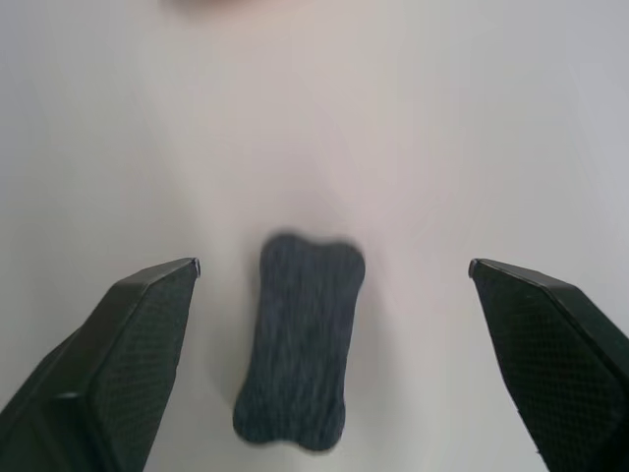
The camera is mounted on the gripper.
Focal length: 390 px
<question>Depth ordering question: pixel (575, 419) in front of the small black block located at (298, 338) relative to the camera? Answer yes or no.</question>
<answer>Yes</answer>
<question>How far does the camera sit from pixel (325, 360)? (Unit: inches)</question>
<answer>Approx. 4.9 inches</answer>
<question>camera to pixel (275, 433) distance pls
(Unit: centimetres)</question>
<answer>Approx. 11.5 centimetres</answer>
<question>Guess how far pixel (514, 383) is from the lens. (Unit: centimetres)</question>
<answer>Approx. 8.0 centimetres</answer>
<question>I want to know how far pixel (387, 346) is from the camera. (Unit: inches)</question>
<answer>Approx. 5.4 inches</answer>
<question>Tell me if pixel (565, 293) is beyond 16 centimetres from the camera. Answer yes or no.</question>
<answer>No</answer>
